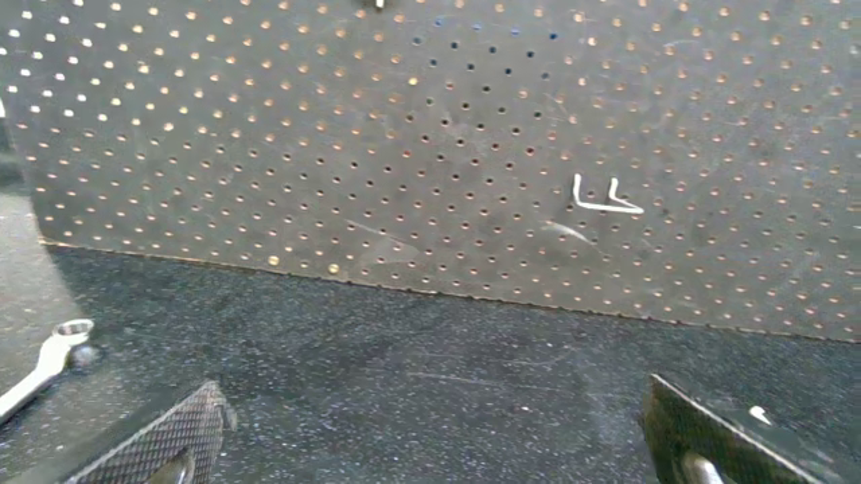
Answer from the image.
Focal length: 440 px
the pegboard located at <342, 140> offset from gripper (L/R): Left 76 mm.
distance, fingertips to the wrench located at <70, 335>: 317 mm.
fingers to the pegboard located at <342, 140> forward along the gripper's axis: 252 mm.
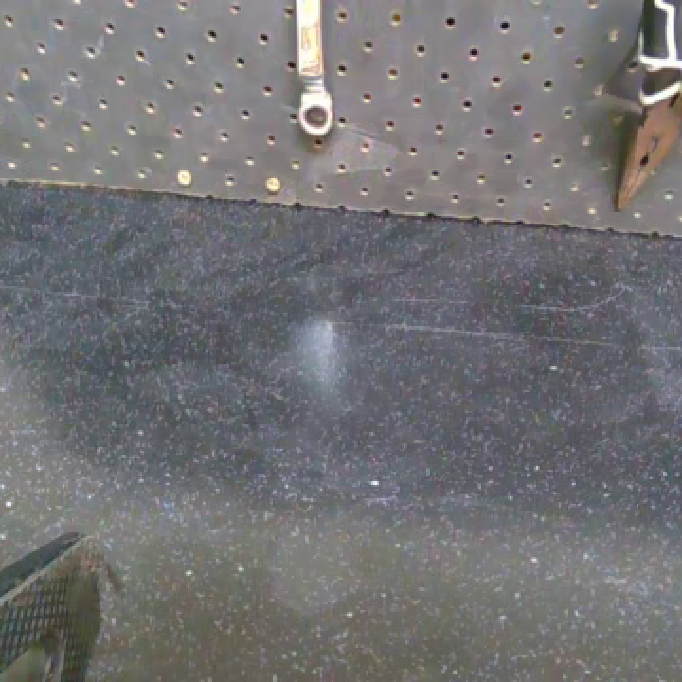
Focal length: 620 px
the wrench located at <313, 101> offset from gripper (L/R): Left 53 mm.
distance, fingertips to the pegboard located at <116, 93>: 322 mm.
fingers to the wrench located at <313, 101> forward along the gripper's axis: 264 mm.
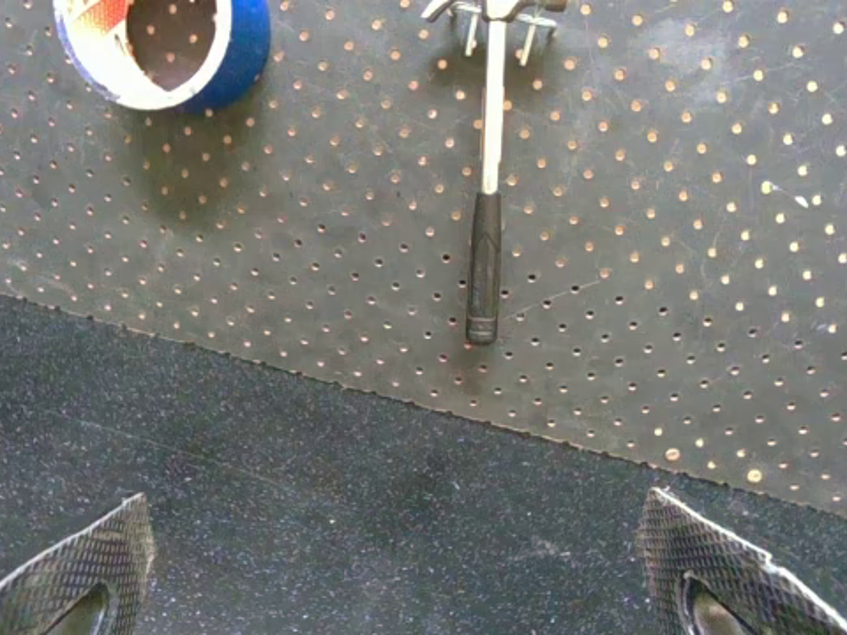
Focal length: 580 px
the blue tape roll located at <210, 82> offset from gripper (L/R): Left 98 mm.
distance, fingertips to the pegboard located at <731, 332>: 298 mm.
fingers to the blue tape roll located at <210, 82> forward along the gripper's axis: 234 mm.
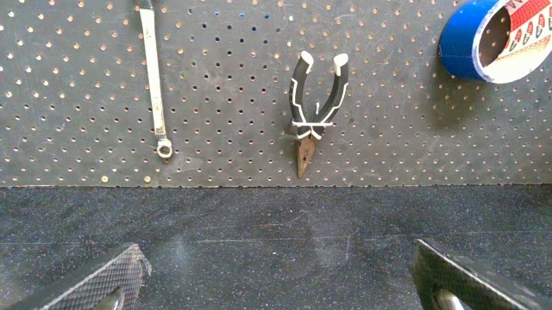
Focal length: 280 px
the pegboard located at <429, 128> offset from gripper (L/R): Right 195 mm.
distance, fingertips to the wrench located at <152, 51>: 266 mm.
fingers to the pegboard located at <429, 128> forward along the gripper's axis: 291 mm.
